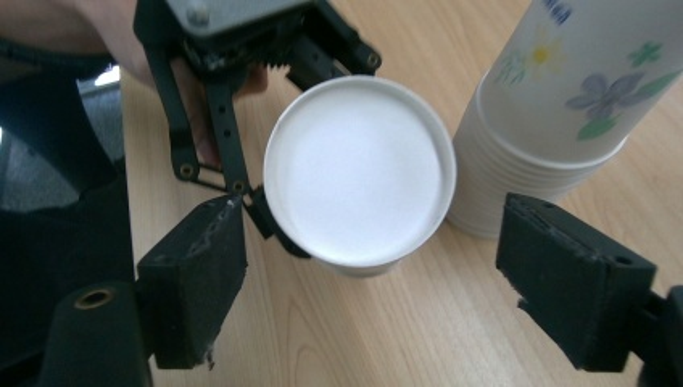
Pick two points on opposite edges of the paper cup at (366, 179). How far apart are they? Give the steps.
True span ≈ 6.3 cm
Edges: (291, 104), (426, 238)
Apparent span = √((426 - 291)² + (238 - 104)²) = 190 px
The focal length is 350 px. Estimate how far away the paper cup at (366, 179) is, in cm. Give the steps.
Depth = focal length · true span / apparent span = 350 · 6.3 / 190 = 11.6 cm
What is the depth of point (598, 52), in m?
0.115
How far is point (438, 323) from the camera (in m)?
0.222
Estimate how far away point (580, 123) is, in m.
0.136
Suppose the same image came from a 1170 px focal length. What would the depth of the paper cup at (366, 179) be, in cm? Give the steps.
Depth = focal length · true span / apparent span = 1170 · 6.3 / 190 = 38.8 cm
